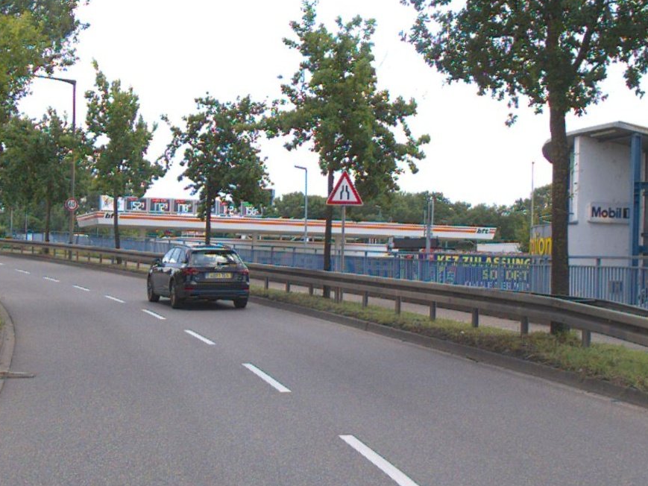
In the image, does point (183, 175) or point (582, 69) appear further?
point (183, 175)

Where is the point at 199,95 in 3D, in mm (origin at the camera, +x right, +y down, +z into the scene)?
(-4146, -4693, 39876)

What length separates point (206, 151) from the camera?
135 feet

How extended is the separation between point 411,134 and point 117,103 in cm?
2351

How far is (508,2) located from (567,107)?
250 cm

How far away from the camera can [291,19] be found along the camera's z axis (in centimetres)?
2917

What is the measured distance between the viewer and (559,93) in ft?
55.2

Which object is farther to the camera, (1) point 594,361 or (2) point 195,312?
(2) point 195,312

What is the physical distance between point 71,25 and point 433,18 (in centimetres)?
895

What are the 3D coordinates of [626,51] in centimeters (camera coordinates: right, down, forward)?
(412, -251, 1713)

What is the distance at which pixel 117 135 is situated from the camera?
50.7 meters

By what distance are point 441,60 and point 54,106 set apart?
48.2 meters

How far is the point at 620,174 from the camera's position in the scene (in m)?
42.6

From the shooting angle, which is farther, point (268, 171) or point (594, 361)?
point (268, 171)

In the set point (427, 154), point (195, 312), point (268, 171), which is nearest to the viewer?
point (195, 312)

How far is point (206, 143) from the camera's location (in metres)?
41.1

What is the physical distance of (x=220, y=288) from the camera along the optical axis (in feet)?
88.2

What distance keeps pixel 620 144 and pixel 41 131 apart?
32.2 meters

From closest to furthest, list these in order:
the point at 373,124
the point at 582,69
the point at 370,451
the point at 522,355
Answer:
1. the point at 370,451
2. the point at 522,355
3. the point at 582,69
4. the point at 373,124

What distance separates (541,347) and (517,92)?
4.69 meters

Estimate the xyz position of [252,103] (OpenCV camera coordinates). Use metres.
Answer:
(-2.45, -4.57, 41.20)

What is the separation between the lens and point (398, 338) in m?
19.3

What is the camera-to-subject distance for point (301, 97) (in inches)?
1125
